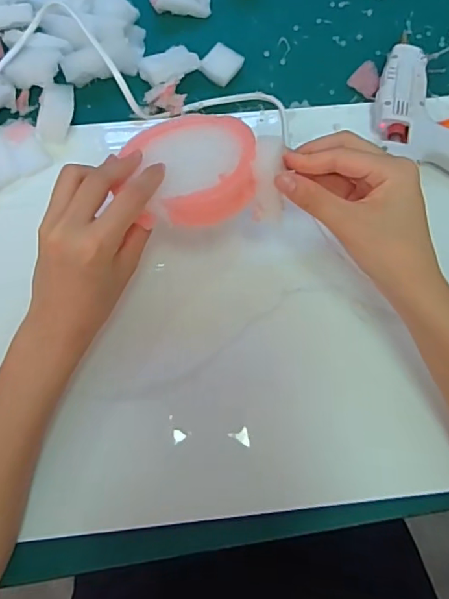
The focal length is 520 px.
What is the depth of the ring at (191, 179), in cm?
34.0
